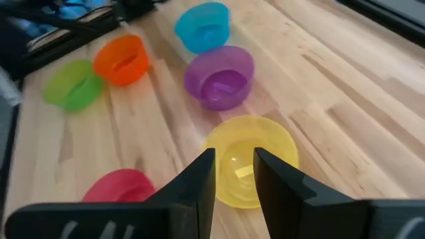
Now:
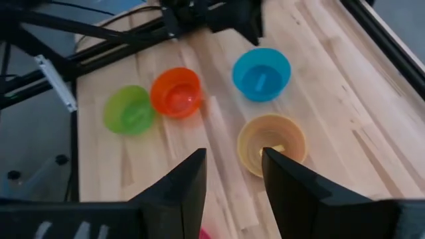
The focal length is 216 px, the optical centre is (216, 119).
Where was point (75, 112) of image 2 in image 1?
[19, 105]
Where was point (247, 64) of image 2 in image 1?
[192, 26]
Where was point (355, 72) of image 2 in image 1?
[297, 10]
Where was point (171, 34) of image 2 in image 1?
[119, 18]
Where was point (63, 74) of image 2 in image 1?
[8, 70]
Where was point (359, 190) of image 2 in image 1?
[320, 105]
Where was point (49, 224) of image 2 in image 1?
on the gripper
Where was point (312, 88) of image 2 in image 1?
[257, 32]
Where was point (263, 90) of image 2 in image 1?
[210, 43]
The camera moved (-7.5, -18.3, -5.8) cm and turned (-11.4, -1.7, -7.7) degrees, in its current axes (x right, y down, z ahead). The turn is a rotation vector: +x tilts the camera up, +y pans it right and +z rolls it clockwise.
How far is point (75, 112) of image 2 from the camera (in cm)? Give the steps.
Same point in image 1: (19, 105)
Lens distortion: small
Corrected for the turn = (19, 105) rotated by (11.4, 1.7, 7.7) degrees = (28, 35)
Disparity in y = 35 - 112 = -77 px
Pixels from centre = 35 - 119 = -84 px
Depth = (focal length × move down - pixels from centre × move ahead) / disparity = (216 × (-18.3) - (-84) × (-5.8)) / (-77) = (-3952.8 - 487.2) / (-77) = -4440 / (-77) = 57.7 cm
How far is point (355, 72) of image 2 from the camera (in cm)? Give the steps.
Same point in image 1: (297, 10)
Lens distortion: small
Corrected for the turn = (297, 10) rotated by (11.4, 1.7, 7.7) degrees = (335, -38)
Disparity in y = -38 - 72 = -110 px
Pixels from centre = -38 - 119 = -157 px
Depth = (focal length × move down - pixels from centre × move ahead) / disparity = (216 × (-18.3) - (-157) × (-5.8)) / (-110) = (-3952.8 - 910.6) / (-110) = -4863.4 / (-110) = 44.2 cm
